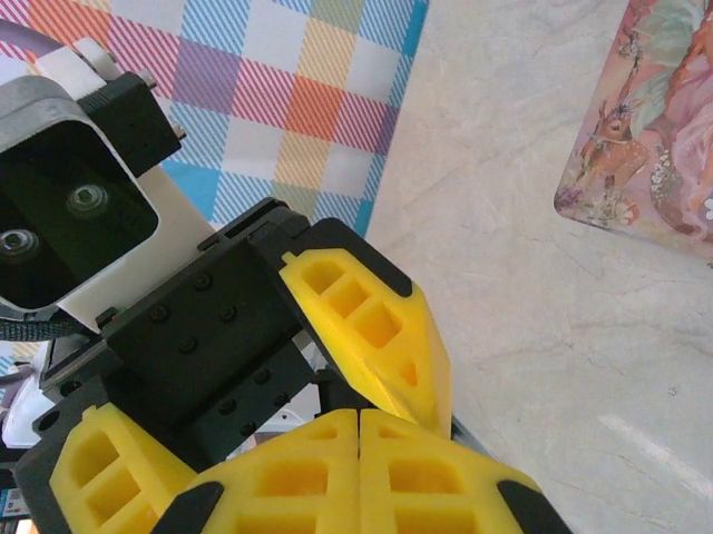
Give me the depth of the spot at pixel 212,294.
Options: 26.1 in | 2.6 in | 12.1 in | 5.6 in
5.6 in
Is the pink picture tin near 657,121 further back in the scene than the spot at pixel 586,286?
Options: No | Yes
No
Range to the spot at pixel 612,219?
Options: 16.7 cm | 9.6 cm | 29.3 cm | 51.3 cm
29.3 cm
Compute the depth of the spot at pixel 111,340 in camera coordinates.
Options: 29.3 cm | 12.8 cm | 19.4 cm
12.8 cm
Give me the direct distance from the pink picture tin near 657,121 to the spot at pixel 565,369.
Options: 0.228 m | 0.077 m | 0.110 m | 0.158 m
0.228 m
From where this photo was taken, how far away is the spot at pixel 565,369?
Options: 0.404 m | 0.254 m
0.404 m
